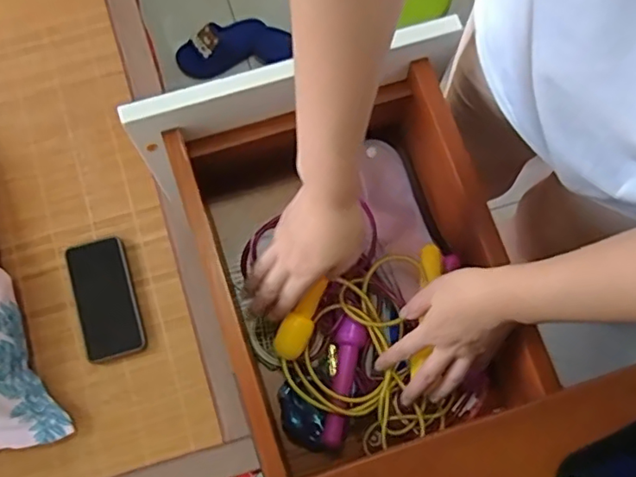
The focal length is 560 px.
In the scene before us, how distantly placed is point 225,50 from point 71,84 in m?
0.571

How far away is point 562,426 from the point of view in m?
0.421

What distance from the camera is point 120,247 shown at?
2.567 ft

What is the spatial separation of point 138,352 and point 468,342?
0.463 m

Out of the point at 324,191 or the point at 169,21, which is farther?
the point at 169,21

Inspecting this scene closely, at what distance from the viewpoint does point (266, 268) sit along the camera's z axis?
52.9 cm

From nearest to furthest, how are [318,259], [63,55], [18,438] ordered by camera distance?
[318,259] < [18,438] < [63,55]

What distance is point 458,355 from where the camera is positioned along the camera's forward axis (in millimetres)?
502

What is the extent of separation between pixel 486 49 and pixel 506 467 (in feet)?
1.268

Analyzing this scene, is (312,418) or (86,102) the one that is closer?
(312,418)

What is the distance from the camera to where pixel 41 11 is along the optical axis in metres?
0.933

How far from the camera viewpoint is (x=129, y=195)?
0.812 meters

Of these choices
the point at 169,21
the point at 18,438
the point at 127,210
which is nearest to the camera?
the point at 18,438

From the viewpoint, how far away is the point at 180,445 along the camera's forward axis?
703mm

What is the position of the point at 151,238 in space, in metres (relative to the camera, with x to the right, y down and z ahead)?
(-0.237, 0.003, 0.801)

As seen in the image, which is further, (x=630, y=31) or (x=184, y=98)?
(x=184, y=98)

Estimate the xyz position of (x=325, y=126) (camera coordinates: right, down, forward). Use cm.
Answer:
(0.6, -7.7, 40.2)

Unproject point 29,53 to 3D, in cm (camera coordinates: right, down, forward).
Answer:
(-45.1, -28.4, 91.4)

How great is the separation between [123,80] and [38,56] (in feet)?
0.516

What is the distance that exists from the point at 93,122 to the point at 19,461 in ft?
1.607

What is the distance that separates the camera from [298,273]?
0.504 meters

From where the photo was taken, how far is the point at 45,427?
2.244 ft

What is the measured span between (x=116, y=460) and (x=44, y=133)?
19.40 inches
